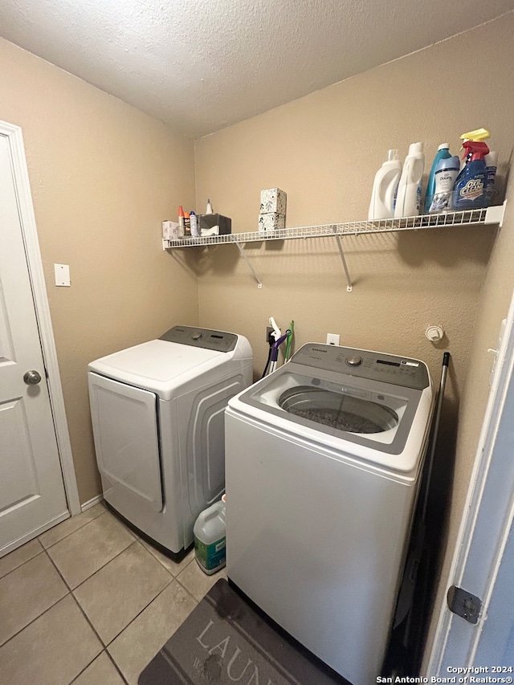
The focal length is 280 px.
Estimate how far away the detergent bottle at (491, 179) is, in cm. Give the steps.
Opposite edges: (491, 151), (489, 205)
Real size ≈ 20.4 cm
Apparent size = √((491 − 489)² + (205 − 151)²) = 54 px
Depth = focal length × real size / apparent size = 280 × 20.4 / 54 = 105.8 cm
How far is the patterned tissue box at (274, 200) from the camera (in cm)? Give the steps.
Opposite edges: (273, 188), (273, 213)
Real size ≈ 15.0 cm
Apparent size = 213 − 188 = 25 px
Depth = focal length × real size / apparent size = 280 × 15.0 / 25 = 168.0 cm
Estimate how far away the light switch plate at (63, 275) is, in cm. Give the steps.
Opposite edges: (61, 264), (63, 287)
Real size ≈ 12.7 cm
Apparent size = √((63 − 61)² + (287 − 264)²) = 23 px
Depth = focal length × real size / apparent size = 280 × 12.7 / 23 = 154.6 cm
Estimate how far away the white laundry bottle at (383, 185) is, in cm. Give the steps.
Opposite edges: (391, 150), (379, 220)
Real size ≈ 31.8 cm
Apparent size = √((391 − 379)² + (220 − 150)²) = 71 px
Depth = focal length × real size / apparent size = 280 × 31.8 / 71 = 125.4 cm
